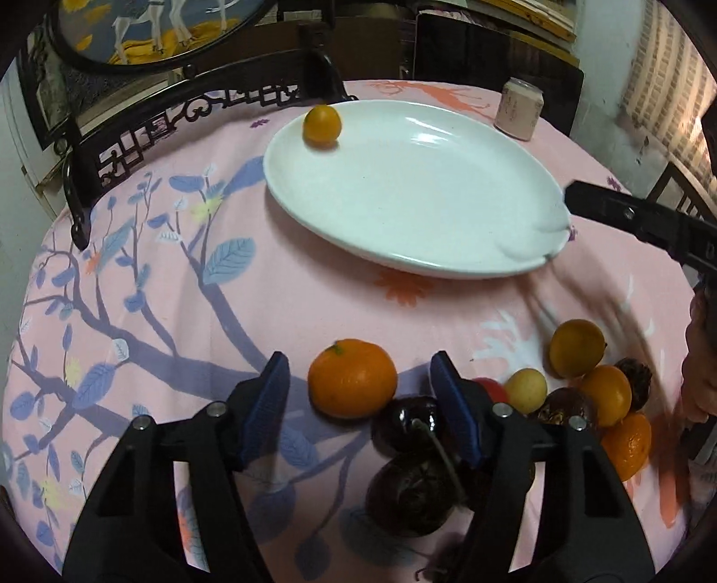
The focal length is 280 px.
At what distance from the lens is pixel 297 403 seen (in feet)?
0.400

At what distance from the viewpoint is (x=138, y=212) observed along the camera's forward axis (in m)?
0.198

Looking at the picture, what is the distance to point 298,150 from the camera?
21.6cm

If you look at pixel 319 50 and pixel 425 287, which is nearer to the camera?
pixel 425 287

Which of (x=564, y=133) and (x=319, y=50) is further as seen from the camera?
(x=564, y=133)

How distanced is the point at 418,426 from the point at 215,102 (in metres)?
0.383

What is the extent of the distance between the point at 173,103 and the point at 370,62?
0.896 meters

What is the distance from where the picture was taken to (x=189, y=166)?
0.239m

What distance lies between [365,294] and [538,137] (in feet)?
1.420

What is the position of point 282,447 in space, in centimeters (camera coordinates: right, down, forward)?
(-3.6, 7.6, 10.8)

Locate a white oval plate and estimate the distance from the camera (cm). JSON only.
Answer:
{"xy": [426, 215], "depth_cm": 19.5}

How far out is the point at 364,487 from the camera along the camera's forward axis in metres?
0.101

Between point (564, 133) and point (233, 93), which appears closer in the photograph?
point (233, 93)

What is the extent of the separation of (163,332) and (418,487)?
0.160 m

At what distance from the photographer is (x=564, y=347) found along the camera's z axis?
12.0 centimetres

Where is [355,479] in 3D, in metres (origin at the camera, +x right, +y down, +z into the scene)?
(-0.002, 0.089, 0.103)

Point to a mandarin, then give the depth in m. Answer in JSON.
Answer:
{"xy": [353, 379], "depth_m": 0.102}

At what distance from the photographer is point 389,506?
0.081 m

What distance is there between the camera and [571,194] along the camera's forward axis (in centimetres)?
10.5
